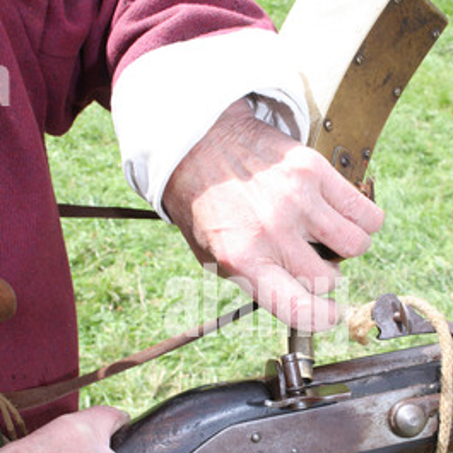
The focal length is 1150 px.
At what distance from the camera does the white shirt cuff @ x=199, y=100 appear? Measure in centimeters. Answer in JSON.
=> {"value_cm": 69}
